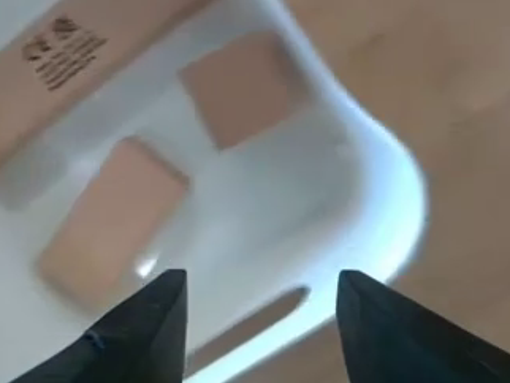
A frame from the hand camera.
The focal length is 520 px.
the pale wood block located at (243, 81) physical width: 0.035 m.
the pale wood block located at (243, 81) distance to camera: 0.168 m.
